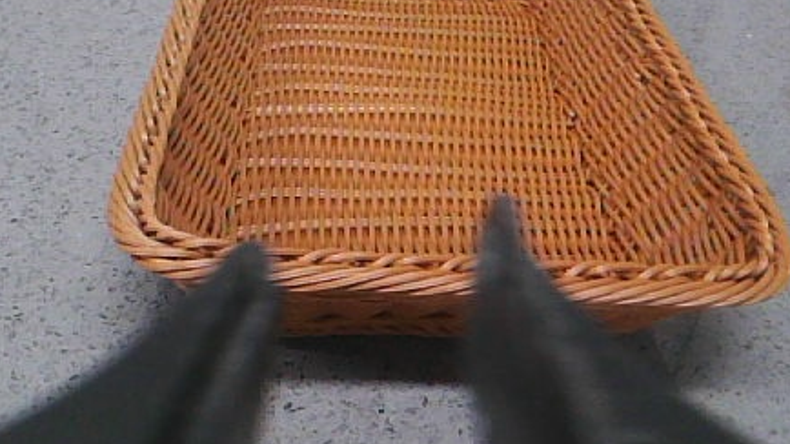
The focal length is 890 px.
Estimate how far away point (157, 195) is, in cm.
31.4
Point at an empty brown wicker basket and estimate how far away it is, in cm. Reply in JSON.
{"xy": [446, 272], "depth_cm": 29.1}
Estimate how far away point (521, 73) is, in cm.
50.5
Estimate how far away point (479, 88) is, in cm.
48.9
